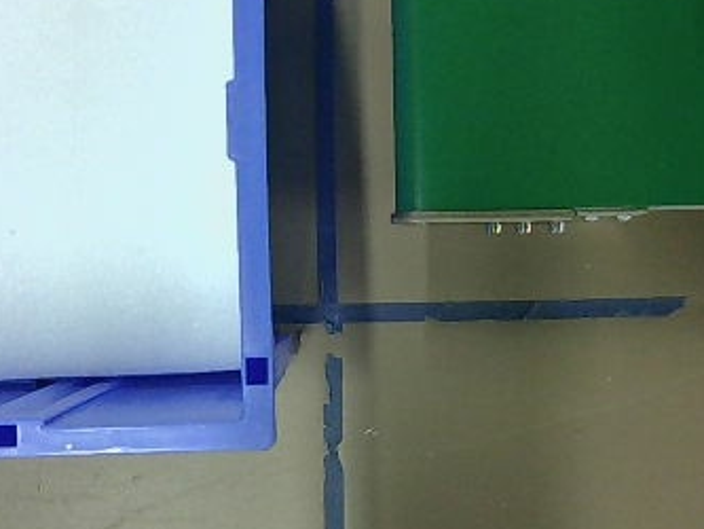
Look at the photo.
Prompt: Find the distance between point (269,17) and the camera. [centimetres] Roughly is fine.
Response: About 51cm

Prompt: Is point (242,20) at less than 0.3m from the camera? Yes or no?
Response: No

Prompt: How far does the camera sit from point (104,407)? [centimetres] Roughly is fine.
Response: About 40cm

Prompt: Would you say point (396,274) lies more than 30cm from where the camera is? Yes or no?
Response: Yes

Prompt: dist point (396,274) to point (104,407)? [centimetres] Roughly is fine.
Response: About 17cm

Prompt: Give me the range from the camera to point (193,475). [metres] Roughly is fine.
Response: About 0.50m

